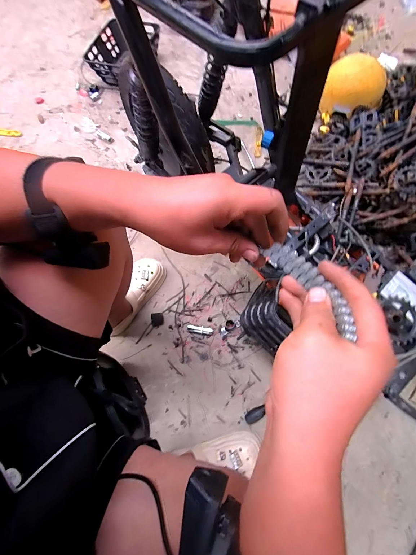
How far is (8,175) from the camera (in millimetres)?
237

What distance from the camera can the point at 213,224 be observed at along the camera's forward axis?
209 millimetres

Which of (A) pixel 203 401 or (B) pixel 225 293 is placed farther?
(B) pixel 225 293

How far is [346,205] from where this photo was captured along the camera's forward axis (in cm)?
83.9

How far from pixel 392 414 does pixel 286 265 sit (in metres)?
0.74

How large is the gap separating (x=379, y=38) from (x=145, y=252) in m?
1.69

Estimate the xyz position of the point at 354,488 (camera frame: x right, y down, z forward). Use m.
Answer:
(0.383, 0.551, 0.632)

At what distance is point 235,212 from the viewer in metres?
0.20

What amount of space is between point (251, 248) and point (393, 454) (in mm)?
802

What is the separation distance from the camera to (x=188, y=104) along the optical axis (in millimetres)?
565

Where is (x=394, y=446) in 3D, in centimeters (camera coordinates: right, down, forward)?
(50.6, 45.8, 65.6)

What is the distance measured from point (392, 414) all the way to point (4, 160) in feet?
3.24

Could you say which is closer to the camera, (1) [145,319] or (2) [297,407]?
(2) [297,407]

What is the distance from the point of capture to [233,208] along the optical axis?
198 mm

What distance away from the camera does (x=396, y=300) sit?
0.47 m

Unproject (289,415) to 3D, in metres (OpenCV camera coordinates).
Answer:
(0.053, 0.089, 0.155)

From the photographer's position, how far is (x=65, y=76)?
3.984 feet

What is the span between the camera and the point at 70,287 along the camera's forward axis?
0.34 meters

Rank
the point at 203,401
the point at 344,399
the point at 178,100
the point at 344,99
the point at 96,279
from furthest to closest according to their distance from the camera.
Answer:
1. the point at 344,99
2. the point at 203,401
3. the point at 178,100
4. the point at 96,279
5. the point at 344,399

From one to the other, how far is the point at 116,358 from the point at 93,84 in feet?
4.31

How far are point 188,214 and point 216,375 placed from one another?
0.65m

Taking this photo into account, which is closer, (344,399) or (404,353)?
(344,399)

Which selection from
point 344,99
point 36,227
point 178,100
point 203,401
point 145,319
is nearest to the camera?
point 36,227
